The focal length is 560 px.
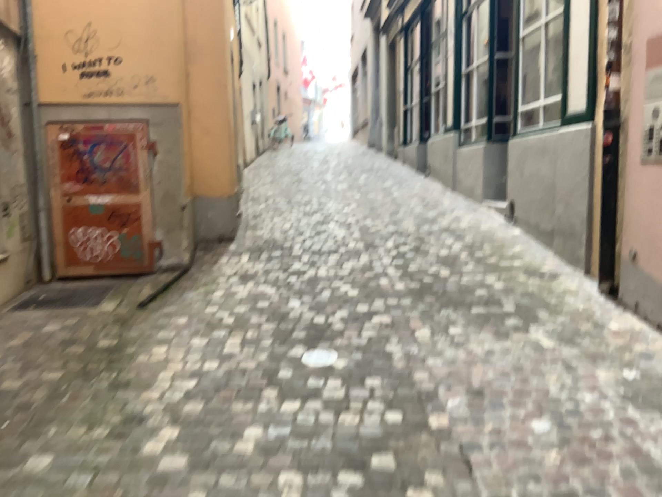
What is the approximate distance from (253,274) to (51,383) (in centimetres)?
203

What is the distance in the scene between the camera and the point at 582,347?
319 centimetres

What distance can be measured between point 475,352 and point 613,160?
173cm

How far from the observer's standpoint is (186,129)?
4801mm

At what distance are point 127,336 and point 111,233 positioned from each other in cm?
173

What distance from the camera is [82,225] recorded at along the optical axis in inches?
186

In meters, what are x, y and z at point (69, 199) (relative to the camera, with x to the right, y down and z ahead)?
(-2.14, -0.41, 4.67)

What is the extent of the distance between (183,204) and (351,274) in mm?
1594

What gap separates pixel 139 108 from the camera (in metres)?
4.70

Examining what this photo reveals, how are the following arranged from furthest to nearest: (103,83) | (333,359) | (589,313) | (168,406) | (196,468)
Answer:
(103,83), (589,313), (333,359), (168,406), (196,468)

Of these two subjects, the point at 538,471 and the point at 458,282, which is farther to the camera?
the point at 458,282

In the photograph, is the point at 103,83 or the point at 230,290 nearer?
the point at 230,290

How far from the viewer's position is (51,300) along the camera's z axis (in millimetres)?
4023

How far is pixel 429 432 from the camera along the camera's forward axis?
2400 millimetres

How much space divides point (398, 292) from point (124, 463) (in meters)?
2.44

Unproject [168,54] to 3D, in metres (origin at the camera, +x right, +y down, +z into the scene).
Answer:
(-1.31, -1.62, 4.64)

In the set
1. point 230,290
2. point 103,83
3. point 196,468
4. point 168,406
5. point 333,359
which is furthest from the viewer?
point 103,83

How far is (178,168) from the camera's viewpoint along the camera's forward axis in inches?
189

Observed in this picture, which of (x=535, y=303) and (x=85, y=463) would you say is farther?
(x=535, y=303)

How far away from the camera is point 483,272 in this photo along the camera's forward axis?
179 inches

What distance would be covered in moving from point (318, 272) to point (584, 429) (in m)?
2.58

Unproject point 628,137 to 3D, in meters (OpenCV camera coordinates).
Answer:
(1.97, -0.72, 3.62)

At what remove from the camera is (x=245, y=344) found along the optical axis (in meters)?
3.24
